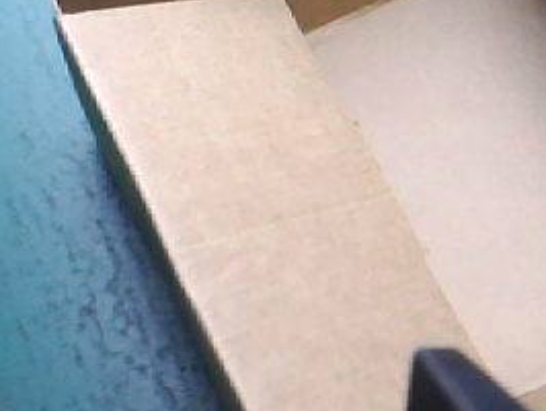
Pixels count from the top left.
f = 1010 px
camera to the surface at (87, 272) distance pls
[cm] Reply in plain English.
Somewhere near 41.5 cm.
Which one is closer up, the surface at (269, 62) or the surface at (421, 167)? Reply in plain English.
The surface at (269, 62) is closer.
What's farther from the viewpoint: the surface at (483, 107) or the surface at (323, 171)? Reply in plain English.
The surface at (483, 107), by depth.
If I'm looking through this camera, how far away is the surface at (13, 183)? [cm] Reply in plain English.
It's about 42.6 cm away.
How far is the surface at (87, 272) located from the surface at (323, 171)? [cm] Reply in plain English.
The distance is about 12.8 cm.
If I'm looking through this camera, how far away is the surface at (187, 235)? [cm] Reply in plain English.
Close to 29.2 cm.
